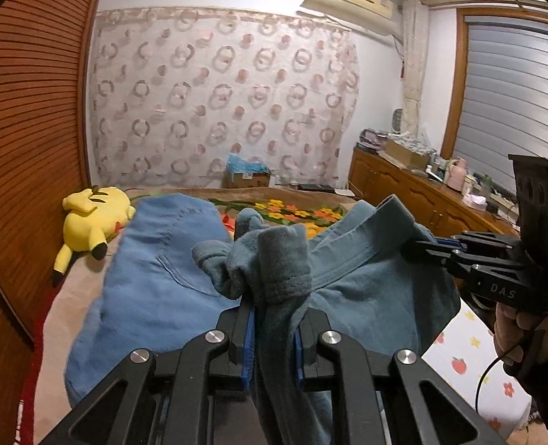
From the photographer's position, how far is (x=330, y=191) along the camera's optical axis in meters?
2.058

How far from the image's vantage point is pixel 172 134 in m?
1.690

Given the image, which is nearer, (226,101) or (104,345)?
(104,345)

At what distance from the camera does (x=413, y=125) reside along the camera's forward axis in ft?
5.718

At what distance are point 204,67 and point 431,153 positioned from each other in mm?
1836

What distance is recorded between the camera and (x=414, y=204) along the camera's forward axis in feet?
4.914

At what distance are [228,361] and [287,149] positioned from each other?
1989 millimetres

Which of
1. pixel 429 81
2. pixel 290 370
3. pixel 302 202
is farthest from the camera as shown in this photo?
pixel 429 81

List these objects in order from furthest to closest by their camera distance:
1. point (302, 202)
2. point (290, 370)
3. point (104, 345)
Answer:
point (302, 202), point (104, 345), point (290, 370)

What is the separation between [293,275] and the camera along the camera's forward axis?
100mm

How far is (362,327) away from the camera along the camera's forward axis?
5.56 inches

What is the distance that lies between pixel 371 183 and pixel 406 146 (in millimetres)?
438

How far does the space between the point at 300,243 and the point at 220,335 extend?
0.166 ft

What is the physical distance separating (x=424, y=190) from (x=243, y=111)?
141.3 centimetres

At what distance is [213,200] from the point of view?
4.018ft

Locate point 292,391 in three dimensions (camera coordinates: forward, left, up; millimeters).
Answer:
(90, -8, -74)

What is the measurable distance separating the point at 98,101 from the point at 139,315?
6.633ft

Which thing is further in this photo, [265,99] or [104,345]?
[265,99]

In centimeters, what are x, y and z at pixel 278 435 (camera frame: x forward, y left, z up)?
(9.2, -0.3, -10.9)

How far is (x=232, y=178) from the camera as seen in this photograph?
1.768 m

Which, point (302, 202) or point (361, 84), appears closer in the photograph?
point (302, 202)

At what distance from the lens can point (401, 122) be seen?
1819mm

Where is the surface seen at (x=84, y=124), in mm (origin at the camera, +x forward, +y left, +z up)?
(769, 816, 433)
